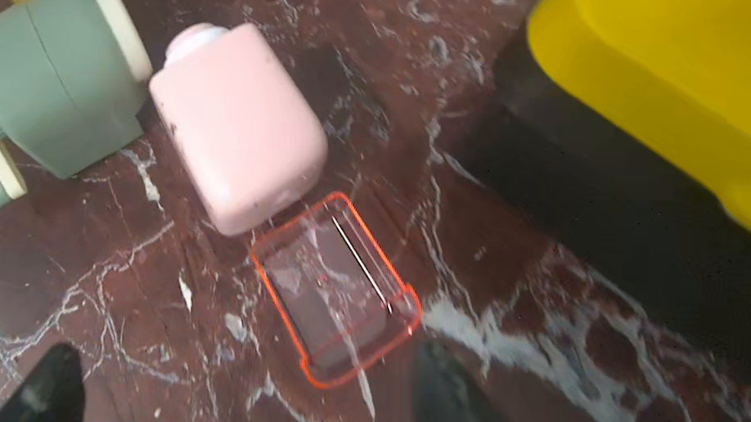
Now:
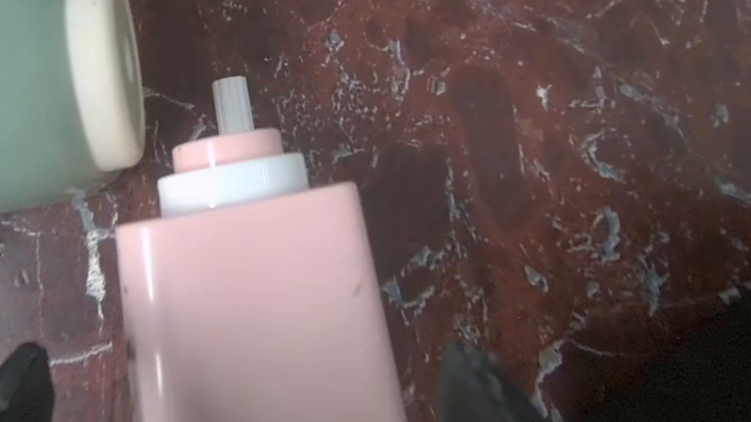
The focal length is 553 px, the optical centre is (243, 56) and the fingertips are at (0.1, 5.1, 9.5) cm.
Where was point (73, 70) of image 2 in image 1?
[112, 28]
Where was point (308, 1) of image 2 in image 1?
out of view
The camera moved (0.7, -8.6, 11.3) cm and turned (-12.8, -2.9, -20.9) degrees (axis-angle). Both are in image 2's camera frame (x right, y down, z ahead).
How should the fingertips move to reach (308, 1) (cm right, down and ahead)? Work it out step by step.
Match in image 1: out of view, so can't triangulate
Estimated depth: about 20.3 cm
Right of the camera = (x - centre x) * depth / focal length = (308 - 243) * 20.3 / 553 = 2.4 cm
Down from the camera = (y - centre y) * depth / focal length = (1 - 56) * 20.3 / 553 = -2.0 cm
Offset = (right, down, depth) - fingertips = (2.4, -2.0, 20.3) - (0.1, 5.1, 9.5) = (2.3, -7.1, 10.8) cm
If I closed now, would that point be between the fingertips? no
